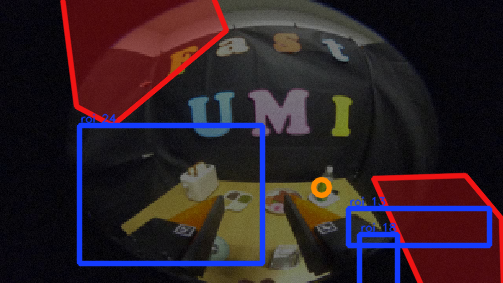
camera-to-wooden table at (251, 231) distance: 39.4 centimeters.
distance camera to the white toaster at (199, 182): 60.0 centimeters.
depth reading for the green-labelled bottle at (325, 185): 48.0 centimeters.
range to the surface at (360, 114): 66.4 centimeters.
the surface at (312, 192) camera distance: 61.5 centimeters.
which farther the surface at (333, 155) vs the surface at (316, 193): The surface at (333, 155).
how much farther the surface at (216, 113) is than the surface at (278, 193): 14.1 centimeters.
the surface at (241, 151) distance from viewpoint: 84.4 centimeters.
